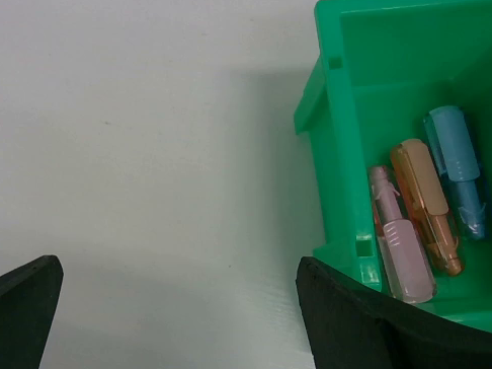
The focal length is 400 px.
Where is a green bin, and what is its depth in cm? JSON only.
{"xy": [404, 54], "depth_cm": 23.0}
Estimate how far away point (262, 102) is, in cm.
26.8
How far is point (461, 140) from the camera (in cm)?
23.8
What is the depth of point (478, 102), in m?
0.239
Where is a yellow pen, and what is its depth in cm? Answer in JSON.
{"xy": [417, 179], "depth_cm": 23.4}
